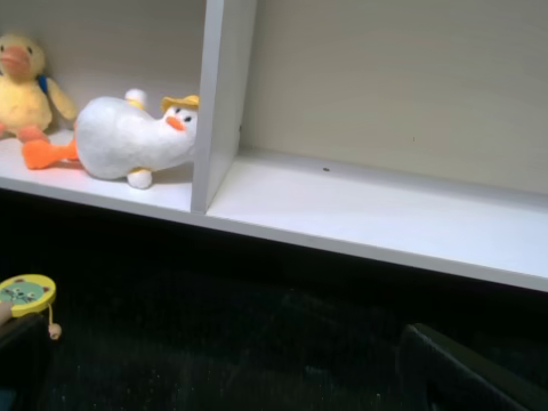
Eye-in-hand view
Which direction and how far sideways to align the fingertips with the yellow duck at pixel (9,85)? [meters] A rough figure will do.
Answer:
0.26 m left
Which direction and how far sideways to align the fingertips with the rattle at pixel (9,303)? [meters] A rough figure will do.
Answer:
0.18 m left
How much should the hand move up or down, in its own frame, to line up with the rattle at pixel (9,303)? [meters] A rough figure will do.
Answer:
0.13 m down
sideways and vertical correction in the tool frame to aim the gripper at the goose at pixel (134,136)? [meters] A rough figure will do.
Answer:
0.09 m left, then 0.03 m down
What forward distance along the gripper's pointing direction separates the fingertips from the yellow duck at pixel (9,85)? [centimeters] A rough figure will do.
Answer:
Roughly 37 cm
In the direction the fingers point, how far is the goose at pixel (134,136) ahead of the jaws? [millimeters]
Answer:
Roughly 249 mm
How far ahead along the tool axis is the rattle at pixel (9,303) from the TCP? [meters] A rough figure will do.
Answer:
Roughly 0.15 m
